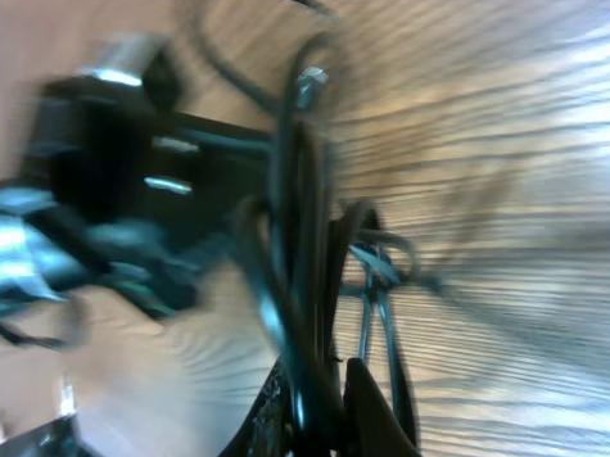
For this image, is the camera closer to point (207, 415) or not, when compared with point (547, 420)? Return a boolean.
false
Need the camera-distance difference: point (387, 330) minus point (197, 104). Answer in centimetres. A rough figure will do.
-11 cm
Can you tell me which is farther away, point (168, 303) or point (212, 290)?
point (212, 290)
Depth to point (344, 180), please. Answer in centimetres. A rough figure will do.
27 cm
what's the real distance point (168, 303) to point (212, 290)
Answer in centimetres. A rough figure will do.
22 cm
